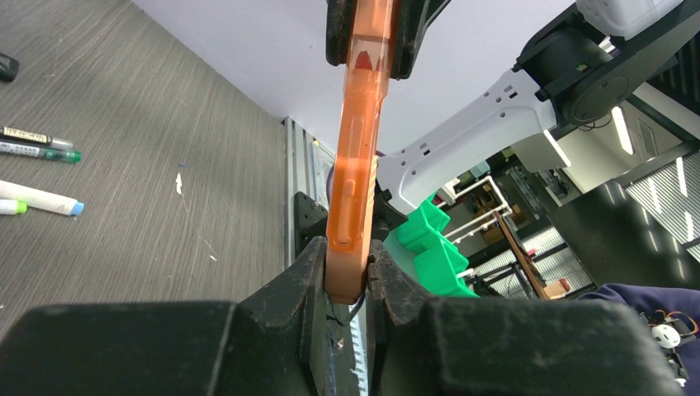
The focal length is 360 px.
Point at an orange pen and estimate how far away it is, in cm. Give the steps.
Pixel: (348, 230)
Edges: (337, 148), (374, 152)
Size in the image = sqrt((374 - 337)^2 + (152 - 148)^2) = 37 px
True size ≈ 1.1 cm
Distance from the camera = focal length * true size / size in the image = 360 * 1.1 / 37 = 10.7 cm
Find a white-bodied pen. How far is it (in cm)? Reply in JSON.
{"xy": [40, 200], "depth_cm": 25.1}
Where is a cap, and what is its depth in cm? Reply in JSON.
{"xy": [78, 205], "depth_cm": 27.1}
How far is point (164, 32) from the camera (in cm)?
52.1
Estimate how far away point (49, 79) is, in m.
0.323
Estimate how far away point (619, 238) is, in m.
3.220
